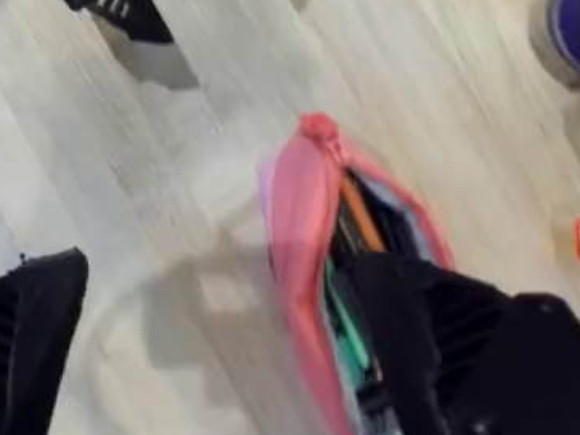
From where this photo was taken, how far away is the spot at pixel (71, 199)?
443 millimetres
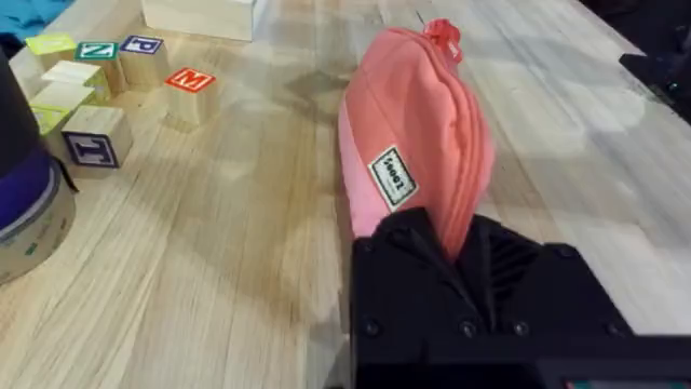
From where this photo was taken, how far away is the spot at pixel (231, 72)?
383 millimetres
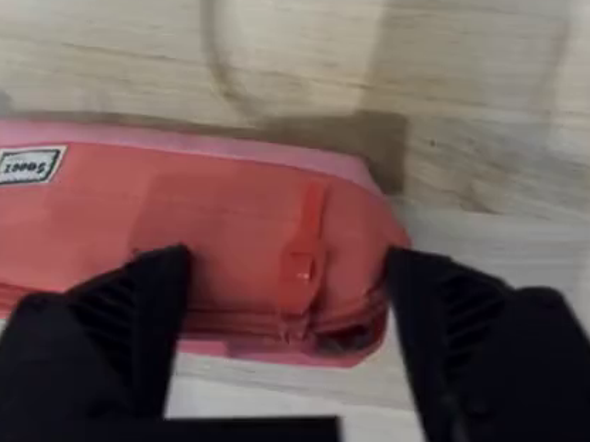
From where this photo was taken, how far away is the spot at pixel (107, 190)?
226 millimetres
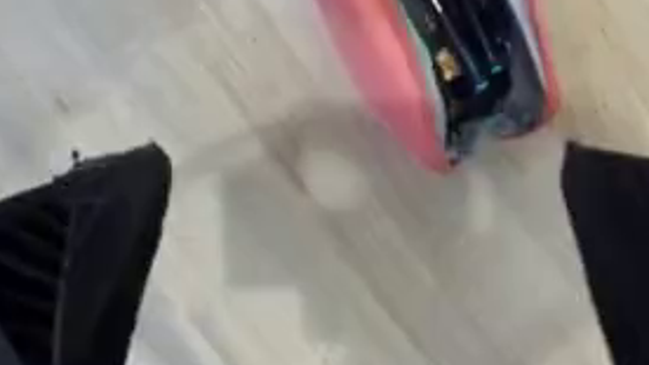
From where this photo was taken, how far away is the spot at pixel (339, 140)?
481 millimetres
